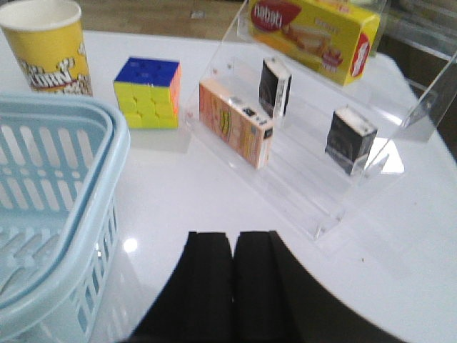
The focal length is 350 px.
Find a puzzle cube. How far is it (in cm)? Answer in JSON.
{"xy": [146, 83], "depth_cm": 54.3}
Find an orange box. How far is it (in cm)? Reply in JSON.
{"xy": [329, 35], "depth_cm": 44.3}
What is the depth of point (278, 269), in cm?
9.3
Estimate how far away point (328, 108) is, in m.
0.681
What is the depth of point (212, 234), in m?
0.114
